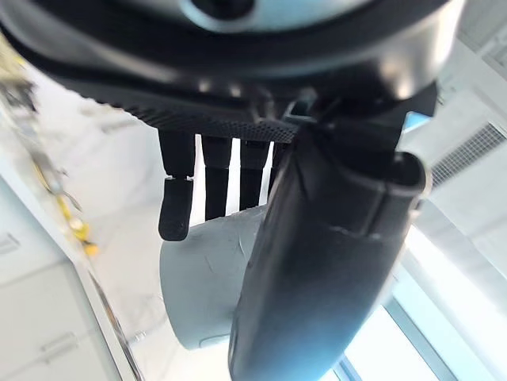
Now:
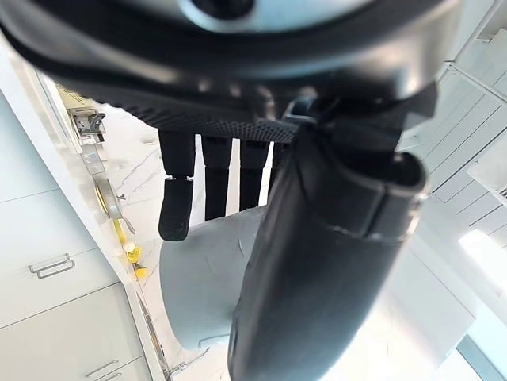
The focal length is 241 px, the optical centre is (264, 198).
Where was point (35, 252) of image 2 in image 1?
out of view
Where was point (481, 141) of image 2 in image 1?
hidden
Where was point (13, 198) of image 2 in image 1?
out of view
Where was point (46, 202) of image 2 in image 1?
out of view
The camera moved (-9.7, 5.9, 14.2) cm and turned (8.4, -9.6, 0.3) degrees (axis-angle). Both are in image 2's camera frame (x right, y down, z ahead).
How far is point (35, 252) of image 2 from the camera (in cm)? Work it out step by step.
In image 1: out of view, so can't triangulate
Depth ≈ 96.8 cm
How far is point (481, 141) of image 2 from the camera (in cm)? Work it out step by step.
In image 1: hidden, so can't triangulate
Depth ≈ 173.1 cm
